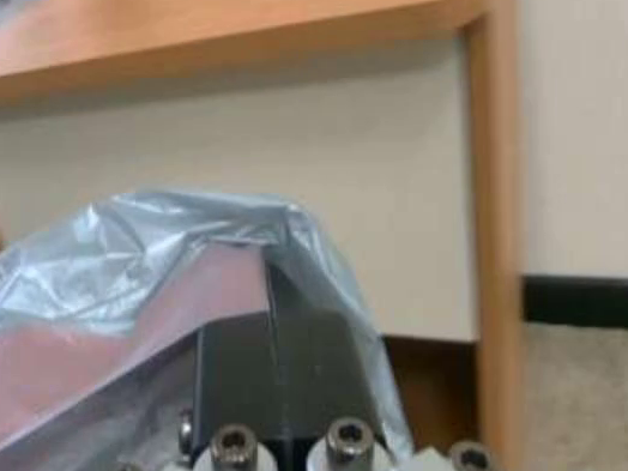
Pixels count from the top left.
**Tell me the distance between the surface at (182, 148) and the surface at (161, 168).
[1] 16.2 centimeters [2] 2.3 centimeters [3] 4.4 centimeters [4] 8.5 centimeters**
2

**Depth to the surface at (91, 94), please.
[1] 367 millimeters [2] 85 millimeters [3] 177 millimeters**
1

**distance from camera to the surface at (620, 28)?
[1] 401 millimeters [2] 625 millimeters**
2

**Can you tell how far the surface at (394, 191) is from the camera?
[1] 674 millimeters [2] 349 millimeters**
2

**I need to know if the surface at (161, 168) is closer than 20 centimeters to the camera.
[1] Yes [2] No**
2

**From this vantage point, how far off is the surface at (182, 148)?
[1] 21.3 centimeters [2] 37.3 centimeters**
2

